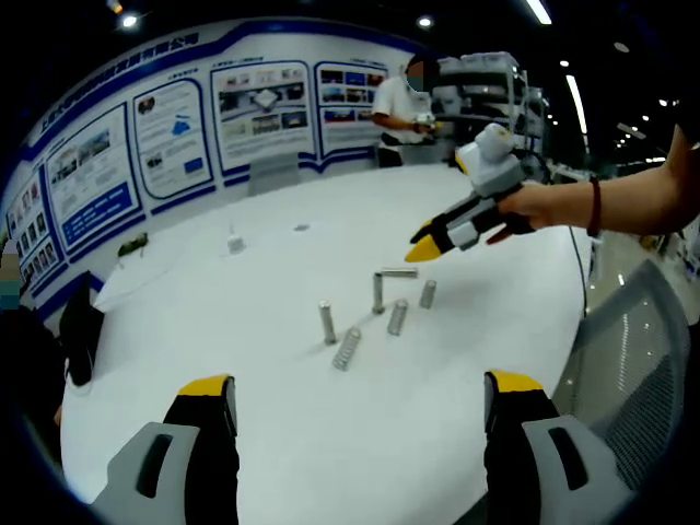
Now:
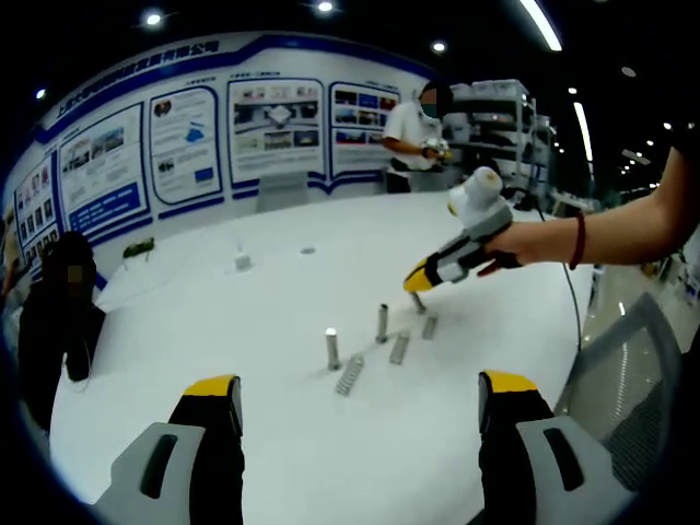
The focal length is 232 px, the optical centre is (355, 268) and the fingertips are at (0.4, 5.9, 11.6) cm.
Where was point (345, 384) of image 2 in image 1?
[343, 358]
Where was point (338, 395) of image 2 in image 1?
[335, 370]
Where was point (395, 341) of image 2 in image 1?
[392, 311]
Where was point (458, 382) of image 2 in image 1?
[460, 355]
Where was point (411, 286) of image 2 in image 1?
[417, 253]
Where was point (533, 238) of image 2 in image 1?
[546, 201]
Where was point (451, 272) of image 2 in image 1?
[464, 234]
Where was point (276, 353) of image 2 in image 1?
[271, 333]
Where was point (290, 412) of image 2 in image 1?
[287, 392]
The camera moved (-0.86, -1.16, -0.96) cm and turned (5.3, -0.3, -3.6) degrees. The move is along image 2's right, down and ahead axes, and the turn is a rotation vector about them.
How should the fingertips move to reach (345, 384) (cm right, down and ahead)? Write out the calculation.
Same point in image 1: (343, 358)
Lens distortion: small
Without the rotation = (343, 358) rotated by (-5.3, 0.3, 3.6) degrees = (337, 383)
Shift in x = 337 - 345 = -8 px, too small to triangulate
Depth by eye ≈ 24.4 cm
Right of the camera ≈ -1.1 cm
Down from the camera ≈ 13.4 cm
Offset = (right, down, depth) - fingertips = (-1.1, 13.4, 24.4) - (0.4, 5.9, 11.6) = (-1.5, 7.5, 12.8) cm
Would the fingertips close on that exact spot? no
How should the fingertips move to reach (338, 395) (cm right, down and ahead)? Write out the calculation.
Same point in image 1: (335, 370)
Lens distortion: noticeable, but triangulation still works here
Without the rotation = (335, 370) rotated by (-5.3, 0.3, 3.6) degrees = (328, 395)
Shift in x = 328 - 338 = -10 px
Pixels from centre = 328 - 355 = -27 px
Depth = (focal length * move right - pixels from centre * move ahead) / shift = (232 * (-0.86) - (-27) * (-0.96)) / (-10) = (-199.52 - 25.92) / (-10) = -225.44 / (-10) = 22.5 cm
Right of the camera ≈ -1.9 cm
Down from the camera ≈ 13.8 cm
Offset = (right, down, depth) - fingertips = (-1.9, 13.8, 22.5) - (0.4, 5.9, 11.6) = (-2.3, 7.9, 10.9) cm
Would the fingertips close on that exact spot? no
